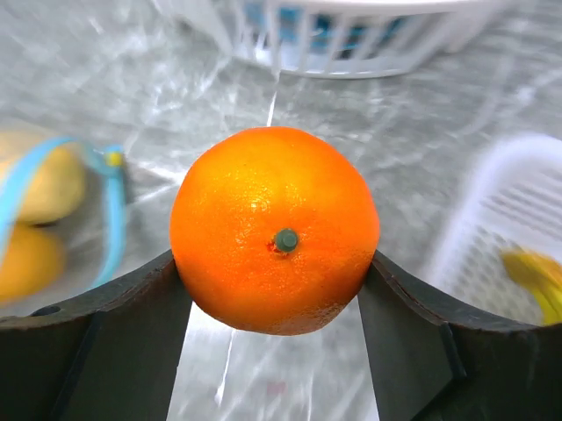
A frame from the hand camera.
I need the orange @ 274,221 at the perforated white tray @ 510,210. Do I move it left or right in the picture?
right
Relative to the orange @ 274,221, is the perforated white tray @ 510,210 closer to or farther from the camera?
farther
